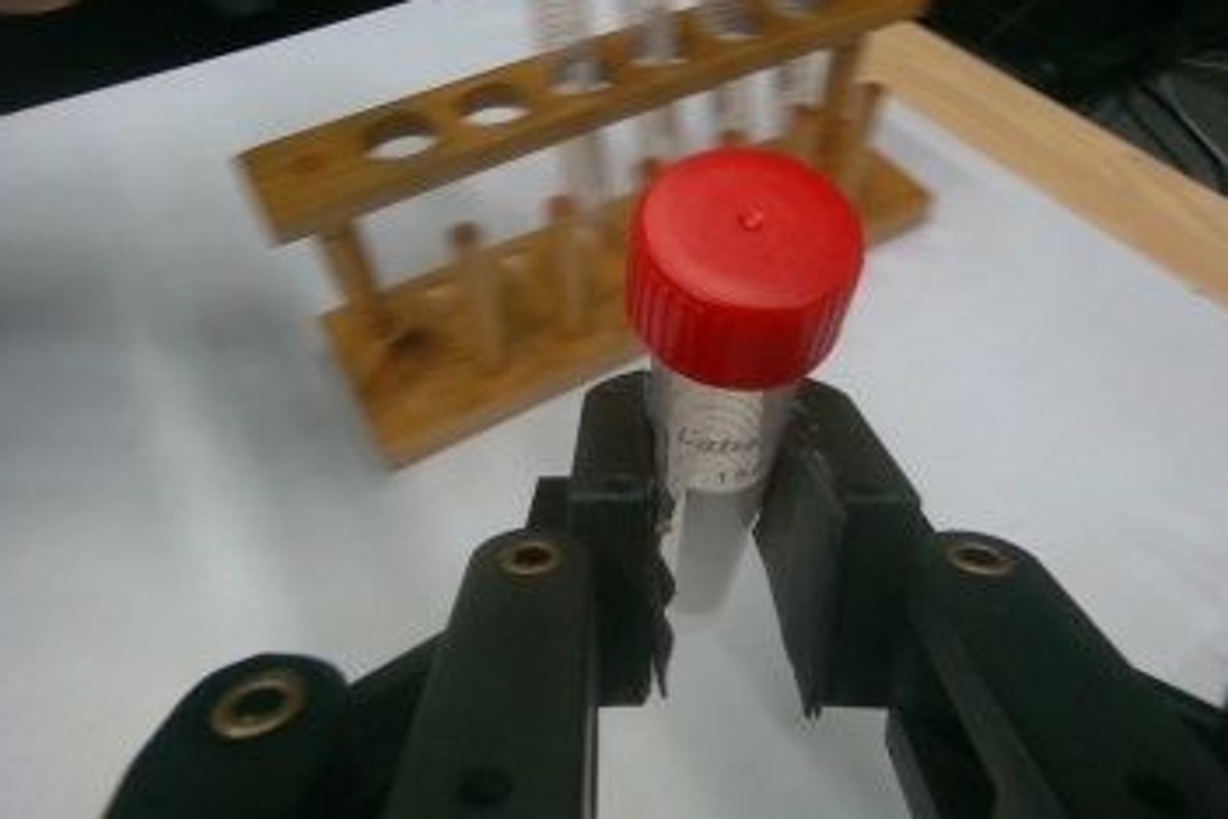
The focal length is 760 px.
[request] Work out how far the red cap near (746, 232) is from the camera's viewpoint. A rough figure will do.
[reply] approx. 0.05 metres
[request] Tell me the distance from the viewpoint to the wooden peg rack. A rough figure will do.
[reply] approx. 0.26 metres
[request] More than 0.04 metres wide: is that true of the red cap near (746, 232)?
[reply] no
